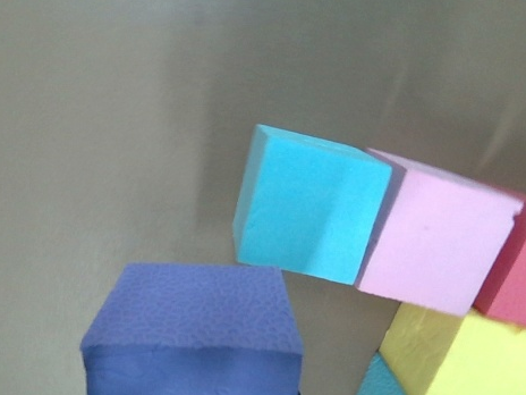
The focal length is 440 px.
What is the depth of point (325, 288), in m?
0.28
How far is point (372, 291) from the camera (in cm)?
21.1
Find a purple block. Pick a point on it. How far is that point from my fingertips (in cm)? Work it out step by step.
Where the fingertips would meet: at (198, 381), depth ≈ 16.4 cm
Purple block: at (193, 347), depth ≈ 10.9 cm
Forward = object depth - fingertip depth = 10.9 - 16.4 = -5.5 cm
Right of the fingertips ≈ 0.2 cm
Down from the fingertips ≈ -2.8 cm
Distance = √(forward² + right² + down²) = √((-5.5)² + 0.2² + (-2.8)²) = 6.2 cm
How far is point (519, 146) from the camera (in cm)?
25.3
